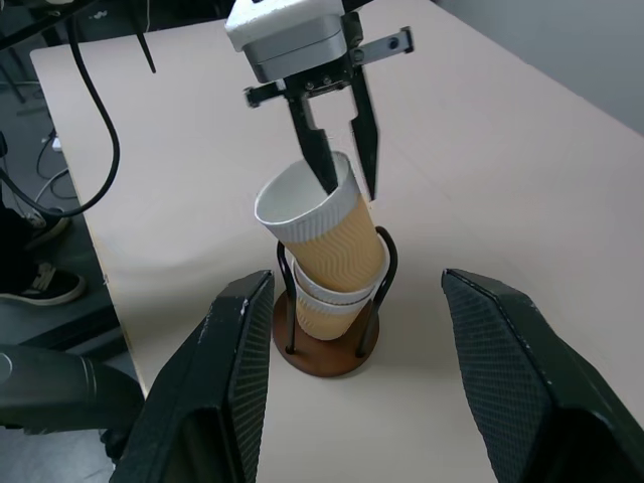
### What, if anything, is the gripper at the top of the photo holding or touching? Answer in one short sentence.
It appears to have the rim of a tilted paper cup between its fingers.

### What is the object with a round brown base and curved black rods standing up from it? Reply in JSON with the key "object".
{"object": "cup holder"}

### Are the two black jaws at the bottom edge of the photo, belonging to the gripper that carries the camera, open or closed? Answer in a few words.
Open, with a wide gap.

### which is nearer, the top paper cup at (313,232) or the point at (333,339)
the top paper cup at (313,232)

